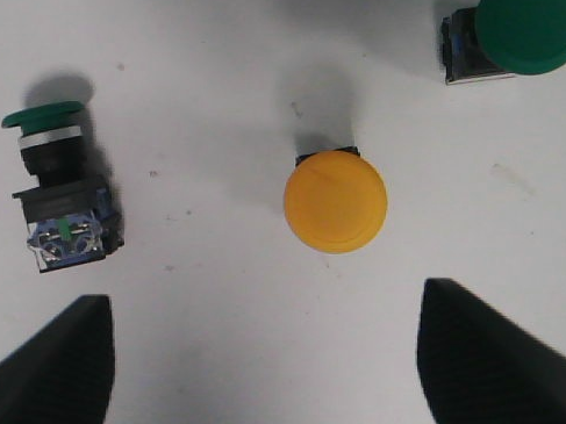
### how far away is pixel column 284, row 375 from the camera in this shot
(Unit: centimetres) Just the number.
29.7

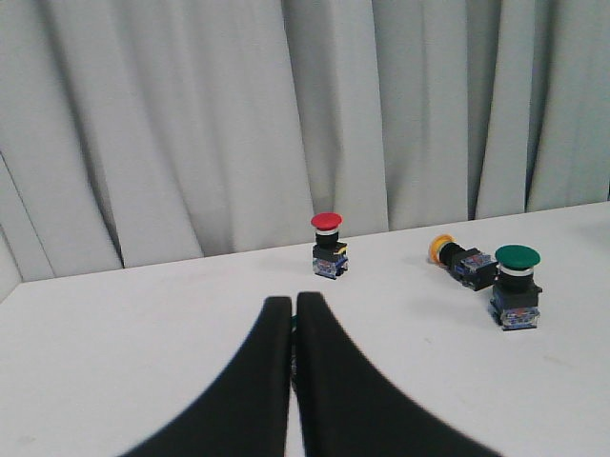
### how far away is pixel column 47, row 332 from the camera in this shot
(Unit: centimetres) Just the number.
54.1

